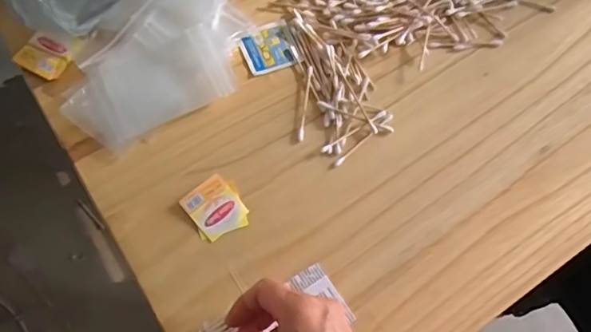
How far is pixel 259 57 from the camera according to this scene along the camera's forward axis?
1.574ft

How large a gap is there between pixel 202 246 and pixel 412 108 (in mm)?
217

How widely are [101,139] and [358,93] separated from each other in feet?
0.727

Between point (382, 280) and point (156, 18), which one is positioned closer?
point (382, 280)

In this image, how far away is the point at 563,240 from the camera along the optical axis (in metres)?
0.434

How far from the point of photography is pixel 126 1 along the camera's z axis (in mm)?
455

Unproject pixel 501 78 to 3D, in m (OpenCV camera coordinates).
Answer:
(0.189, -0.080, 0.487)

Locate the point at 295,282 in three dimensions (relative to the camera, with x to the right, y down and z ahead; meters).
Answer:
(0.000, 0.090, 0.411)

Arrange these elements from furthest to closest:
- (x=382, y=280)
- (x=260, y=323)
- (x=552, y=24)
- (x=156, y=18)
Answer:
(x=552, y=24) → (x=156, y=18) → (x=382, y=280) → (x=260, y=323)

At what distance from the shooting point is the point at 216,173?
17.21 inches

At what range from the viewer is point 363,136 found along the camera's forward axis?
459mm

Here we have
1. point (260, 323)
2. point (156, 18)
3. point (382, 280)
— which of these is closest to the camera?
point (260, 323)

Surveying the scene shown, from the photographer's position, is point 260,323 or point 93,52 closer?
point 260,323

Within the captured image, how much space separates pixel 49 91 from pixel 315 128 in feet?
0.750

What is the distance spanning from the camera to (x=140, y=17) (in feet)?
1.507

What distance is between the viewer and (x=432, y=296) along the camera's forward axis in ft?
1.354

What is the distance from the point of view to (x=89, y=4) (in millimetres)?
438

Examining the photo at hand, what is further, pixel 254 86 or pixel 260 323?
pixel 254 86

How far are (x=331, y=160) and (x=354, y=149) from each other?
0.022 metres

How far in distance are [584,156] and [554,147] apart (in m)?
0.027

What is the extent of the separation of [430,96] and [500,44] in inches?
3.59

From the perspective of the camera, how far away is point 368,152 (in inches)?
17.88

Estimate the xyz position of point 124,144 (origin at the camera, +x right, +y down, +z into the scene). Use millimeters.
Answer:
(-141, -18, 438)
